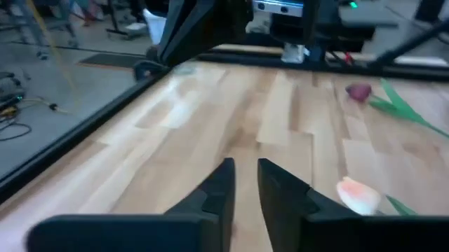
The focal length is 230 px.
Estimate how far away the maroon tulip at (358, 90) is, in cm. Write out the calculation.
Actual span ≈ 3.9 cm
Edge pixels: (358, 82), (358, 101)
Span in pixels = 101 − 82 = 19 px
Distance from the camera = focal length × actual span / span in pixels = 230 × 3.9 / 19 = 47.2 cm
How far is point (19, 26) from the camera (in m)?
3.400
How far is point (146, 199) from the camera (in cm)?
27.5
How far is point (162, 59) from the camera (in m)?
0.179
